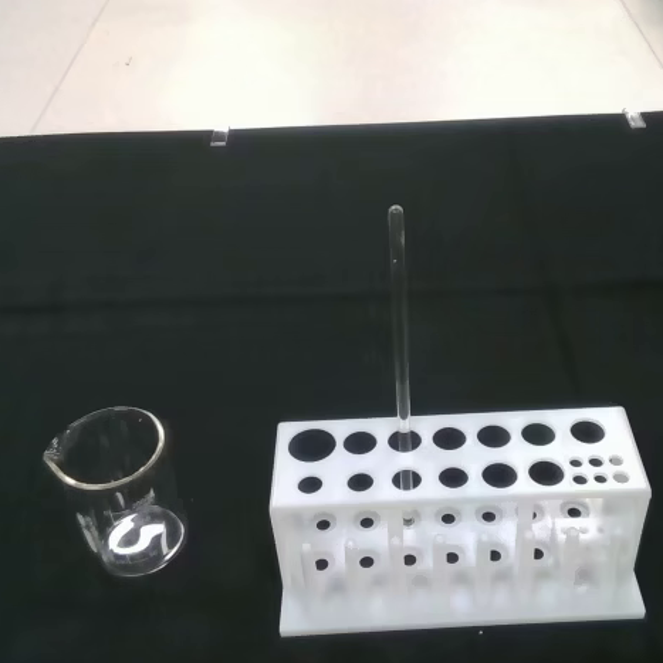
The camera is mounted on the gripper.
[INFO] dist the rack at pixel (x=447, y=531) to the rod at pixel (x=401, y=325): 14.6 centimeters.
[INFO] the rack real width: 13.2 centimeters.
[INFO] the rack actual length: 22.6 centimeters.
